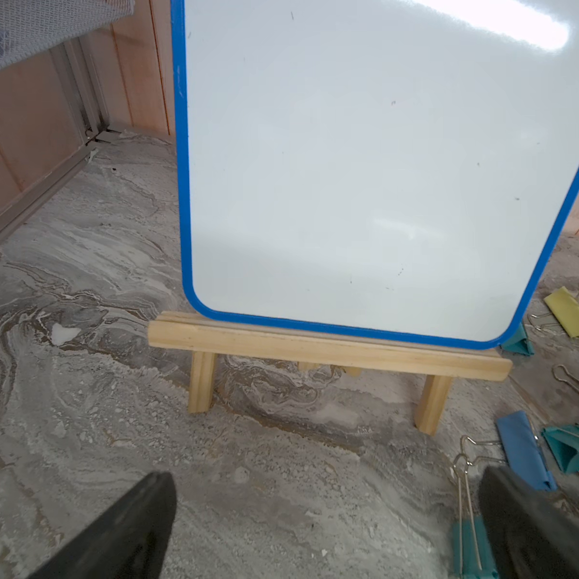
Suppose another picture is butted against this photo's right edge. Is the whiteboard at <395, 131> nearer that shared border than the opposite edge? yes
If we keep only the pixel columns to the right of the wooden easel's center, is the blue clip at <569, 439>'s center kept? yes
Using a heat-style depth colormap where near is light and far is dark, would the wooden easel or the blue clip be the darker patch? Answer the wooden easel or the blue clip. the blue clip
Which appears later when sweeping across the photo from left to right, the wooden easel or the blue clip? the blue clip
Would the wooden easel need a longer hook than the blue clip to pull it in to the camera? no
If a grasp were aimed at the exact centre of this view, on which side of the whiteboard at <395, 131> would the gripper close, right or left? left
